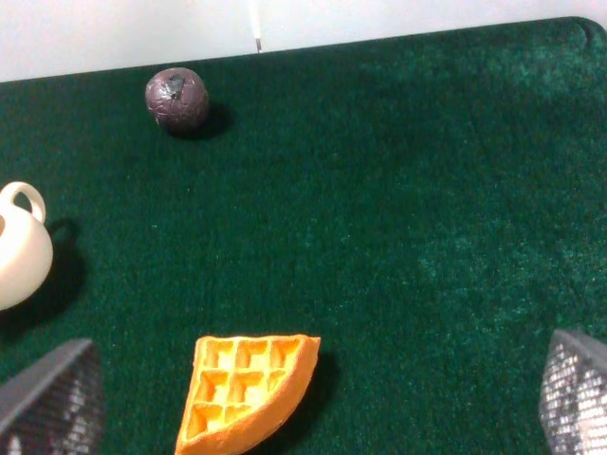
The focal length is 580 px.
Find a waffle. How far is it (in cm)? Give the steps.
Location: (249, 381)
Edges: (188, 394), (303, 394)
Size in the image = 303 - 188 = 115 px
True size ≈ 7.4 cm
Distance from the camera = focal length · true size / size in the image = 580 · 7.4 / 115 = 37.3 cm
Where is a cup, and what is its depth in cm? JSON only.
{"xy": [26, 245], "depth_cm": 43.6}
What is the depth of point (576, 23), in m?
0.654
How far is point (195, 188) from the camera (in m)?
0.528
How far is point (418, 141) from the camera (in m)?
0.548
